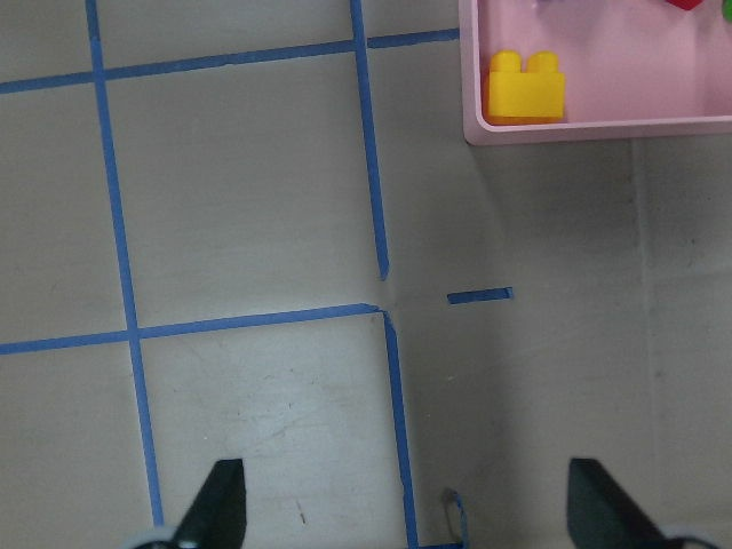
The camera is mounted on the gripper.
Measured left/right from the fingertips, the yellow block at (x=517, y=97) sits 11.0 cm to the right.
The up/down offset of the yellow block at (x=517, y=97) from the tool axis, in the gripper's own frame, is 17.5 cm up.
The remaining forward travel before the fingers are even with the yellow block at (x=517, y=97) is 31.0 cm.
